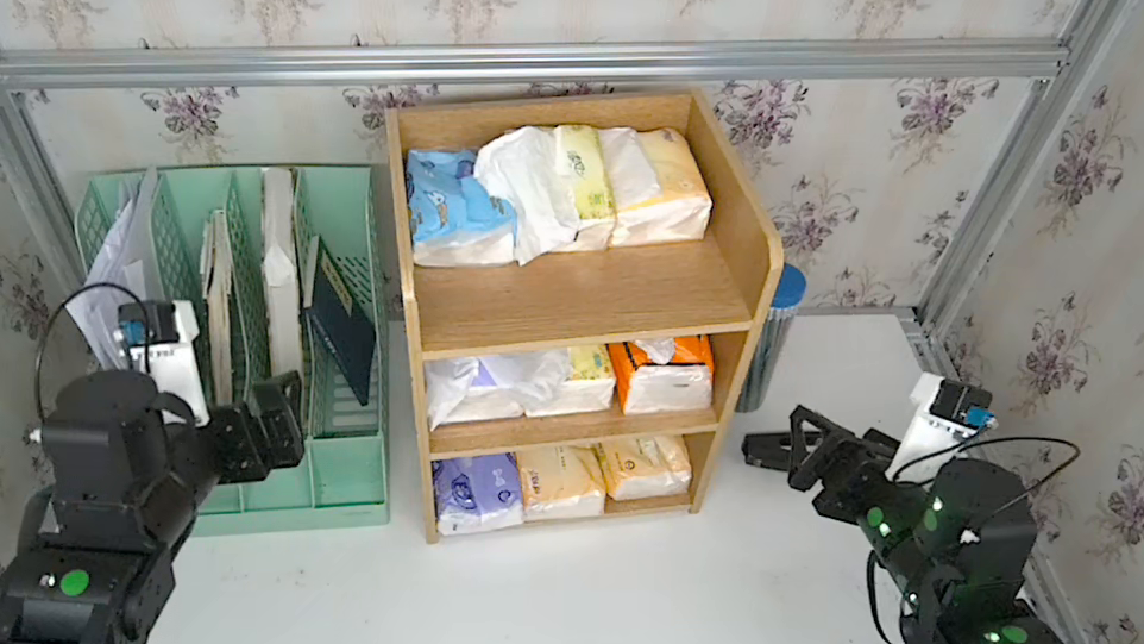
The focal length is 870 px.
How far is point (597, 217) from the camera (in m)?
0.801
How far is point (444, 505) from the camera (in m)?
0.967
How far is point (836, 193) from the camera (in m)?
1.139
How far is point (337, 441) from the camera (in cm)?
99.0
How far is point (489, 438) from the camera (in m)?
0.883
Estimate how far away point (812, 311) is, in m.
1.266
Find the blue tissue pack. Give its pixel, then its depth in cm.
(457, 222), 79.2 cm
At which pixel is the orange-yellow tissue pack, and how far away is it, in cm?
(659, 191), 81.2 cm
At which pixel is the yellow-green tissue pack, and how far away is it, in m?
(557, 181), 0.817 m
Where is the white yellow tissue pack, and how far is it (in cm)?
(570, 379), 86.5 cm
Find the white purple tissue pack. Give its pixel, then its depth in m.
(460, 388), 0.847 m
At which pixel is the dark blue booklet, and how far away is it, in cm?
(337, 312), 110.3 cm
